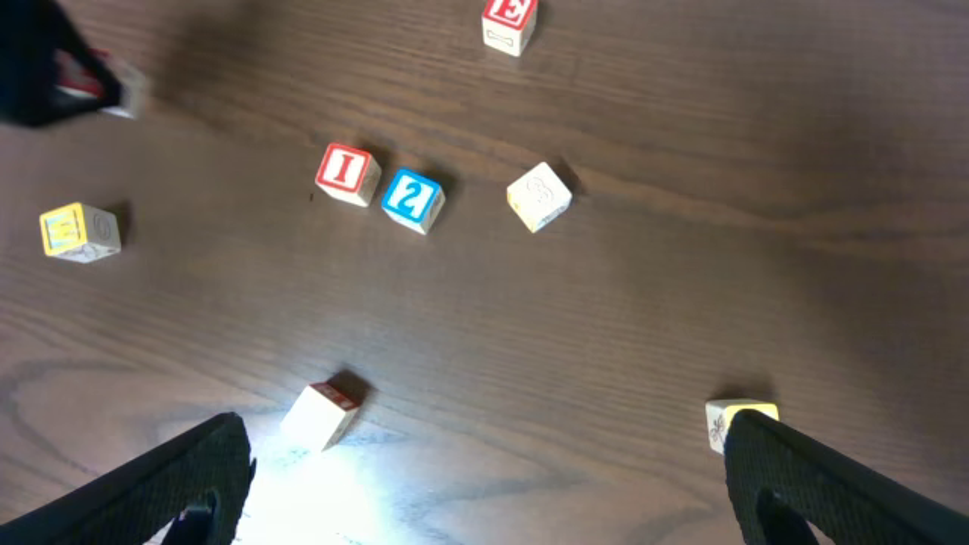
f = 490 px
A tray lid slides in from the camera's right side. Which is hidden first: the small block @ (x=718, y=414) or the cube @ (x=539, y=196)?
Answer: the small block
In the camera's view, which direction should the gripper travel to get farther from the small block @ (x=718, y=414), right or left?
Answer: left
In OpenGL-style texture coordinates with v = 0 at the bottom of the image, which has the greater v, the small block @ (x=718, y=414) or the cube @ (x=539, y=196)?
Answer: the cube
